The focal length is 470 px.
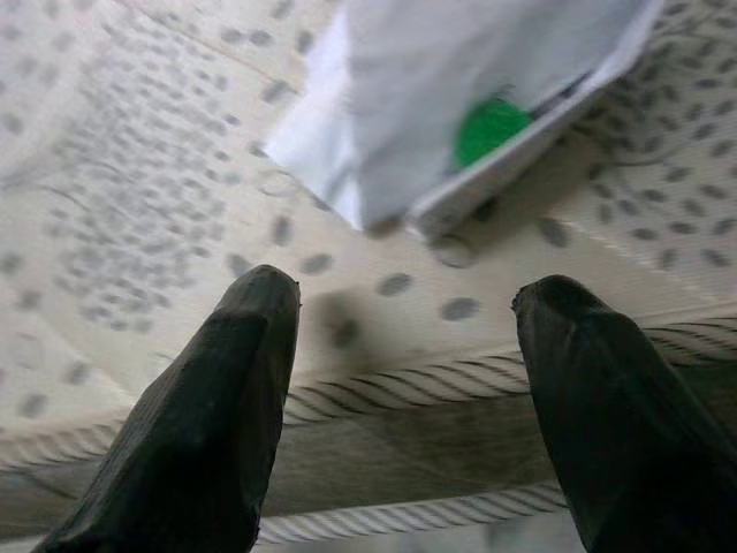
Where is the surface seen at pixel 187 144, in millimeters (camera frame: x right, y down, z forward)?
(-57, -40, 147)

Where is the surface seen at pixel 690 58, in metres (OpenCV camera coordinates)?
(0.079, -0.052, 0.114)

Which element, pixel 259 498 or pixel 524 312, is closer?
pixel 259 498

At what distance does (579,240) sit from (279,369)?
0.08 metres

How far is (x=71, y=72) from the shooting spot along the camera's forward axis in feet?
0.56

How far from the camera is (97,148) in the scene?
15.7cm

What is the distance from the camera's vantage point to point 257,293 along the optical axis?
89 millimetres

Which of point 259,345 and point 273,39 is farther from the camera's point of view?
point 273,39

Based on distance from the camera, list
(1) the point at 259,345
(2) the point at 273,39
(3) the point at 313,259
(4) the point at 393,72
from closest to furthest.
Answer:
(1) the point at 259,345, (4) the point at 393,72, (3) the point at 313,259, (2) the point at 273,39

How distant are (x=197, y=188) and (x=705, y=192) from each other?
13.5 cm

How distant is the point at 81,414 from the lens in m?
0.14

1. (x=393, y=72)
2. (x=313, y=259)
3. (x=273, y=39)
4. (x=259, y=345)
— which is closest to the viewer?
(x=259, y=345)

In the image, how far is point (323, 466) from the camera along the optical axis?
124 mm

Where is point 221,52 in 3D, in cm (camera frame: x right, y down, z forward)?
(-4.8, -7.2, 15.3)

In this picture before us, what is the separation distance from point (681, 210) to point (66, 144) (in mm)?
188

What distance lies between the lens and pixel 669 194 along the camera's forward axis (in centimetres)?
10.8

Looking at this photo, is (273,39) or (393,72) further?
(273,39)

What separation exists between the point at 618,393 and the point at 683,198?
0.223 ft

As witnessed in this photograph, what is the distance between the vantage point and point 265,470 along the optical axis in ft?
0.25

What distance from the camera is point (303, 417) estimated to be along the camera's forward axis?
120 millimetres

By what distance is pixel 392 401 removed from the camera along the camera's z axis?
0.12 metres

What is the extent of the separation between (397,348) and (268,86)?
0.09 meters

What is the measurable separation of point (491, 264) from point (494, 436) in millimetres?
42
